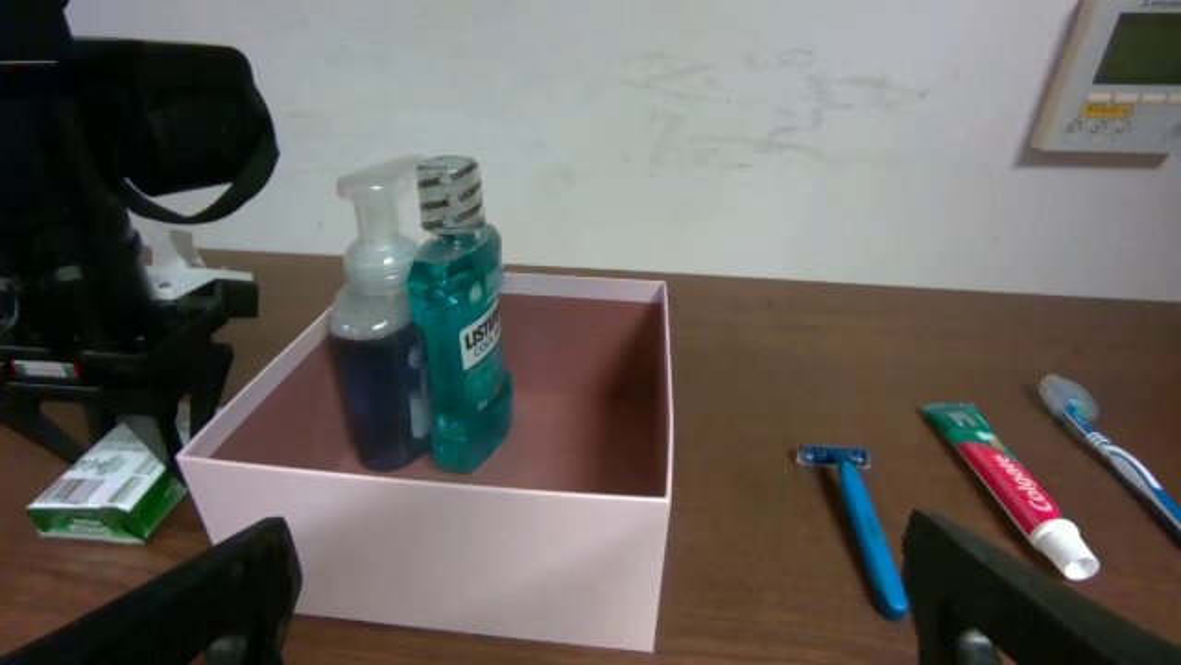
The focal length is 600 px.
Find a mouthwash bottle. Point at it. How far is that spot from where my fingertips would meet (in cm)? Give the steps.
Where the fingertips would meet: pixel (583, 550), depth ≈ 9.5 cm
Mouthwash bottle: pixel (456, 270), depth ≈ 30.1 cm
Ahead = object depth − fingertip depth = 30.1 − 9.5 = 20.6 cm
Right of the fingertips ≈ -6.4 cm
Down from the fingertips ≈ -6.5 cm
Straight-line distance = √(ahead² + right² + down²) = √(20.6² + (-6.4)² + (-6.5)²) = 22.5 cm
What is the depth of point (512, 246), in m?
0.635
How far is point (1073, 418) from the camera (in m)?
0.399
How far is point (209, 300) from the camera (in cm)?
31.8
